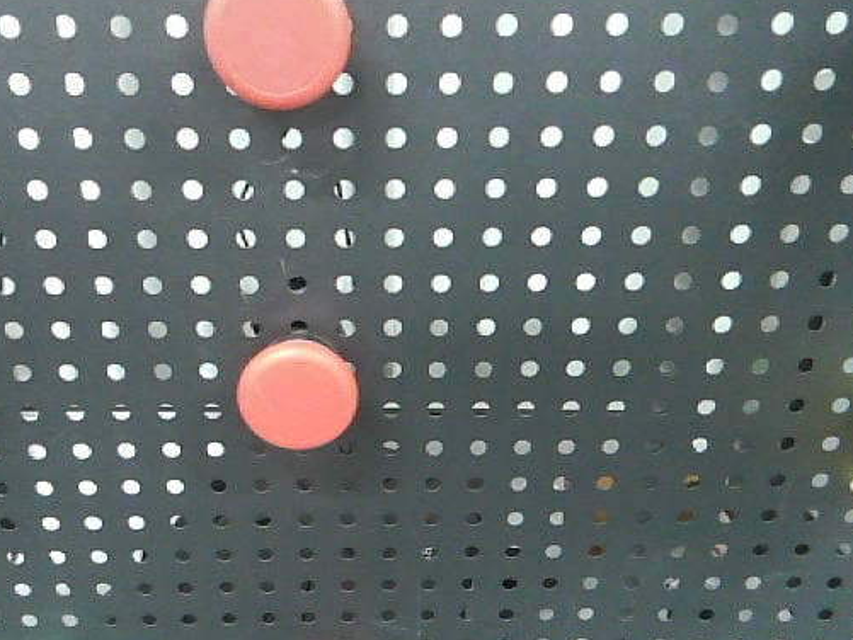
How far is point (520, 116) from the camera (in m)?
0.253
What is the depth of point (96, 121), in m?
0.253
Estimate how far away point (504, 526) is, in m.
0.317
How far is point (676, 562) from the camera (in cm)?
32.7
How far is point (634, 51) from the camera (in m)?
0.246
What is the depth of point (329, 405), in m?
0.269
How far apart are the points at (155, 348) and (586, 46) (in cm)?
16.5
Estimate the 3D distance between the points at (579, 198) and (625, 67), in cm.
4.0
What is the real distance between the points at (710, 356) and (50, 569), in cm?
25.8
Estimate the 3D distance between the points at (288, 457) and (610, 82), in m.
0.164
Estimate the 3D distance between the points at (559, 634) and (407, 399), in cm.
12.8
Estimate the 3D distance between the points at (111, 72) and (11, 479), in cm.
15.1
